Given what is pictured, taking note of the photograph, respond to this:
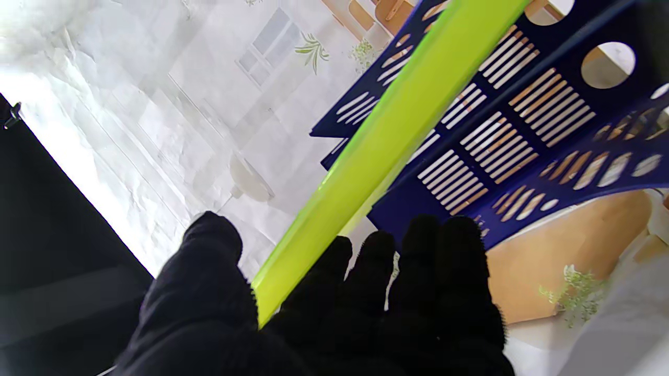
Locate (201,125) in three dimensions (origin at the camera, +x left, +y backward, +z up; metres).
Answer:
(0.311, -0.697, 0.182)

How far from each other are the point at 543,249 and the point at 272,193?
56.5 centimetres

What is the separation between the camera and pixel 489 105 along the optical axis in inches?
11.01

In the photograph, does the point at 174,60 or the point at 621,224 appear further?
the point at 174,60

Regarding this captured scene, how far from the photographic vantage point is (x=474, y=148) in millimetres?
297

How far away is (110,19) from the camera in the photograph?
713 millimetres

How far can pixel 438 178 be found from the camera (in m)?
0.318

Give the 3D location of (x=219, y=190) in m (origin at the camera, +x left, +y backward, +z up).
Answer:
(0.276, -0.721, 0.024)

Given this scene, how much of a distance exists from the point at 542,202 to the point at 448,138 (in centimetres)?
11.7

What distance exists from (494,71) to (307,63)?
0.433 meters

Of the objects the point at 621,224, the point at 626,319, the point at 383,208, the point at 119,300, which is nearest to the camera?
the point at 383,208

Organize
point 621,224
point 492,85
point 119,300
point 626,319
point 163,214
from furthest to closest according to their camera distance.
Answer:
point 119,300
point 163,214
point 626,319
point 621,224
point 492,85

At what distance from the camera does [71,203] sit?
7.672ft

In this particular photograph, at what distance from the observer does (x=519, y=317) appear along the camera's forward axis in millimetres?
591

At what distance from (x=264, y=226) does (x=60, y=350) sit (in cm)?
221.7

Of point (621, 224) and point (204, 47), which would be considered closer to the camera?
point (621, 224)

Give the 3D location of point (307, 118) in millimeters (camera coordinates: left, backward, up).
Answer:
(47, -633, 179)

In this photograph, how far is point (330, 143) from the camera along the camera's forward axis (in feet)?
2.077

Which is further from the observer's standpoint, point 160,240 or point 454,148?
point 160,240

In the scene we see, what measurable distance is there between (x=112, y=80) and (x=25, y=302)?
2.004 m

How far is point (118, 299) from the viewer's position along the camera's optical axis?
218.1cm

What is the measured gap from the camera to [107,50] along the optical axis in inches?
28.82

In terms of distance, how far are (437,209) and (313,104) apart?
0.401 meters
